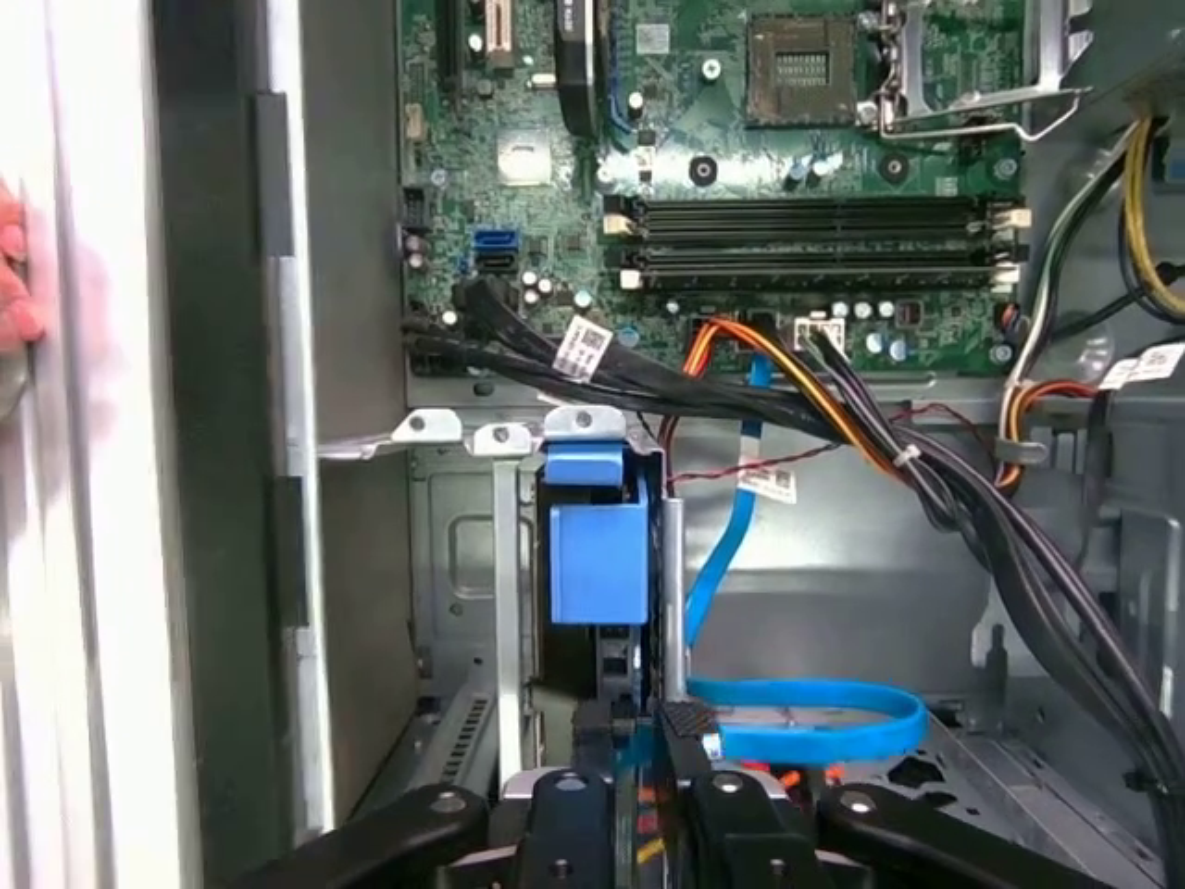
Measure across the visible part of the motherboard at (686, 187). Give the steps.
Physical span ≈ 24.5 cm
Edge pixels: (404, 187), (1019, 187)
Span in pixels = 1019 − 404 = 615 px
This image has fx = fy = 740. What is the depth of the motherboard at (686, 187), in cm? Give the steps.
Distance = focal length × physical span / span in pixels = 740 × 24.5 / 615 = 29.5 cm
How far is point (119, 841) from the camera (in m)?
0.34
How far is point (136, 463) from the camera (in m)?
0.33
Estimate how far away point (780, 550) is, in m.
0.32
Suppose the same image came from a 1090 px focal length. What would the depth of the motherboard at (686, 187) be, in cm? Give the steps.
Distance = focal length × physical span / span in pixels = 1090 × 24.5 / 615 = 43.4 cm
